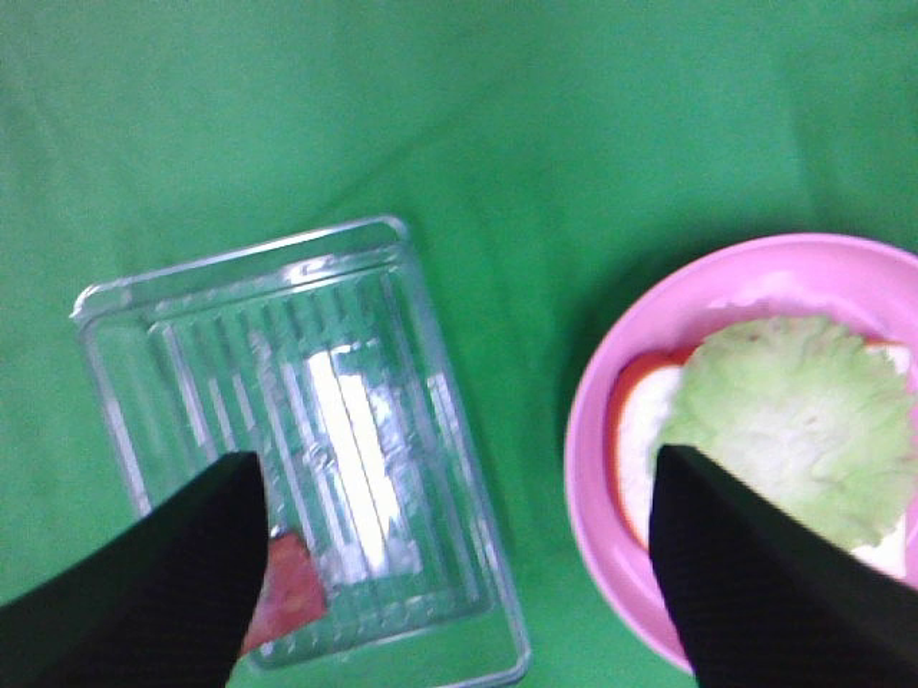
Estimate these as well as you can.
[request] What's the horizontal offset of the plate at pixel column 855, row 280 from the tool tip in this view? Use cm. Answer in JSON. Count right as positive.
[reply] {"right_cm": 18}
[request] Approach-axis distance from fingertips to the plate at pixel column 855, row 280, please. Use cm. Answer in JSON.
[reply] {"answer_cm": 20}
